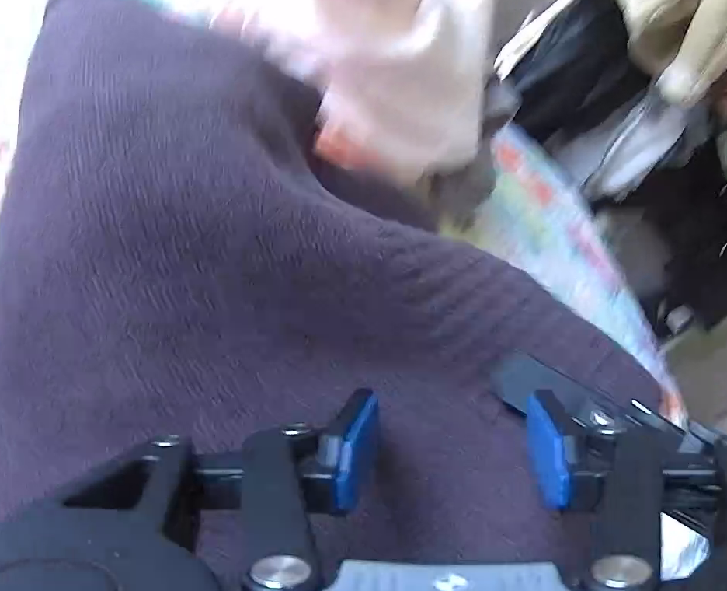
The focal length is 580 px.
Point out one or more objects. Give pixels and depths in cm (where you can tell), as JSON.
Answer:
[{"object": "dark purple knit sweater", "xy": [192, 223]}, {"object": "white garment", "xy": [393, 45], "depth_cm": 37.4}]

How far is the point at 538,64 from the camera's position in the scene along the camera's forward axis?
4.321 feet

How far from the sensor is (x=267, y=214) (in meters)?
0.15

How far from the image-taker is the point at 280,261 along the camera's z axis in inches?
6.08

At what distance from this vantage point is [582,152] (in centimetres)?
152.5

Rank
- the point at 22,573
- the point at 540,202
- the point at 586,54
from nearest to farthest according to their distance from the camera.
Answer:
the point at 22,573, the point at 540,202, the point at 586,54

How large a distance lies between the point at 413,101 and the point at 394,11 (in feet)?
0.25

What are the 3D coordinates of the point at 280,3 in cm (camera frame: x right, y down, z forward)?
(-7.4, -23.5, 42.8)

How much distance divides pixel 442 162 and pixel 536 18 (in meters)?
1.16

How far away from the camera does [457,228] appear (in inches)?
22.43

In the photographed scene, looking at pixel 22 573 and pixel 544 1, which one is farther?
pixel 544 1

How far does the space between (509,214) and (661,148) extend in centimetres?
103.6

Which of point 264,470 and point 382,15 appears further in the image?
point 382,15

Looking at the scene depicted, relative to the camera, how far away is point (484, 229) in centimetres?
63.5

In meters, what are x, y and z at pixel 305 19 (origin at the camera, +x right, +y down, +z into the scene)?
(-0.049, -0.205, 0.402)

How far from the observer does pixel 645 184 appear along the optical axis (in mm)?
1643

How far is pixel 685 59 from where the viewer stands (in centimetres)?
110.2

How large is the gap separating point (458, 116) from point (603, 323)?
436 mm
